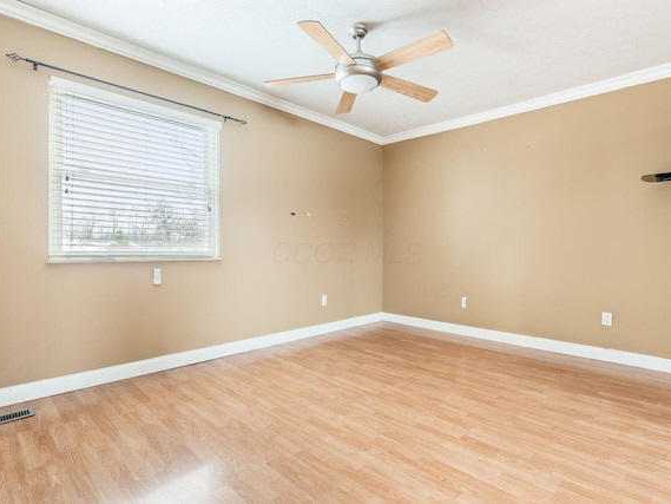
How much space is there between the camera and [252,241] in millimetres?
3780

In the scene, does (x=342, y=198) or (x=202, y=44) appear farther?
(x=342, y=198)

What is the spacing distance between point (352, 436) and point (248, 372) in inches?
53.5

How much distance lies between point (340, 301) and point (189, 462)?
3050 millimetres

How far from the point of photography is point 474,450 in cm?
189

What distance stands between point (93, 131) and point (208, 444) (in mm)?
2428

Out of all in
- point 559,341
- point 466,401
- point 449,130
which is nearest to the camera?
point 466,401

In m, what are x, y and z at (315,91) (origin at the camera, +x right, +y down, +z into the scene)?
(-0.20, -1.64, 3.69)

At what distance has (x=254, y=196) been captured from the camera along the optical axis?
3.77 meters

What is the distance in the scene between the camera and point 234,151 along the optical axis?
3.60 metres

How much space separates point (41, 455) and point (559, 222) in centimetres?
442

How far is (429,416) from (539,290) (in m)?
2.27

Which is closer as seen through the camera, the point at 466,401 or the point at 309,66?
the point at 466,401

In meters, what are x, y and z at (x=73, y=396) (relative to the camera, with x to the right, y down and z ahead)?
(-1.86, 1.03, 2.62)

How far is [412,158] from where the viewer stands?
4956 millimetres

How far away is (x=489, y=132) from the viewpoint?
4.16 m

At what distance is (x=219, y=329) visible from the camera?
353 centimetres

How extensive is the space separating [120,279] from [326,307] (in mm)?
2338

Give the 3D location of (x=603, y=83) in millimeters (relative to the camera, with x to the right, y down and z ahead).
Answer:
(2534, -1594, 3310)

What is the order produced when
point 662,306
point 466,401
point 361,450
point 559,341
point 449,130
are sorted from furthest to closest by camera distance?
point 449,130 → point 559,341 → point 662,306 → point 466,401 → point 361,450

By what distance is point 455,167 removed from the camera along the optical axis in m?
4.48

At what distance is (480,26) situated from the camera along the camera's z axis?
2551mm
